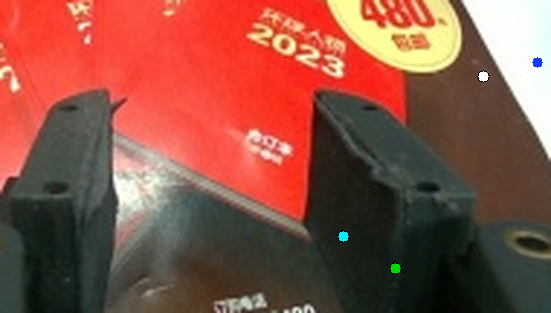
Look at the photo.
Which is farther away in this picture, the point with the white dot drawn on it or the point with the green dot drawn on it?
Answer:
point with the white dot drawn on it
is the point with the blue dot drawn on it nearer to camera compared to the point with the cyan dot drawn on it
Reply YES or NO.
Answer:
NO
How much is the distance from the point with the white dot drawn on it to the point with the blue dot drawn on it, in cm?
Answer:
2.8
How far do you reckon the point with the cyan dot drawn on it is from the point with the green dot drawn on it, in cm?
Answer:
1.4
